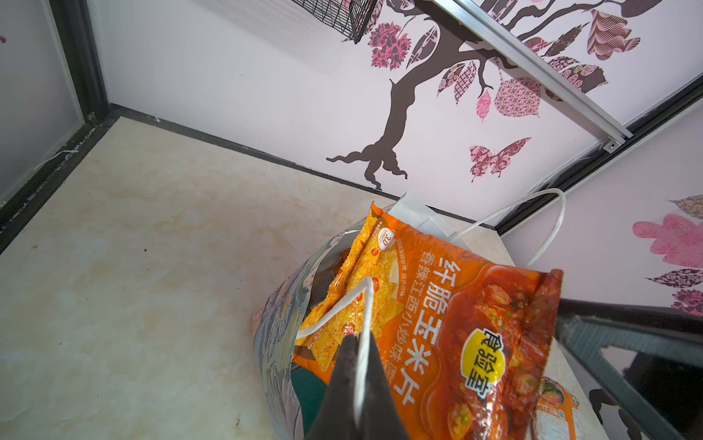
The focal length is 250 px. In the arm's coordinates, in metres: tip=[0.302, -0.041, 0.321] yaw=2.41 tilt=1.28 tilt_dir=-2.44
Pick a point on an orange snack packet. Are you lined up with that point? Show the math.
Orange snack packet: at (465, 318)
Where the gripper would land if it went straight down: (241, 436)
Gap right in the image ≈ 0.080 m
Gap up in the image ≈ 0.030 m
Image right, in the arm's axes = (cos(yaw), sin(yaw)) = (cos(2.41), sin(2.41)) = (-0.744, 0.668)
Image up, in the arm's axes = (-sin(yaw), cos(yaw)) = (-0.668, -0.744)
Move = gap right * image right + gap up * image up = 0.080 * (-0.744, 0.668) + 0.030 * (-0.668, -0.744) = (-0.080, 0.031) m
New position = tip + move = (0.302, -0.041) + (-0.080, 0.031) = (0.222, -0.010) m
Length of the move = sqrt((-0.080)^2 + 0.031^2) = 0.086 m
Lined up (within 0.02 m)? 0.086 >= 0.02, so no
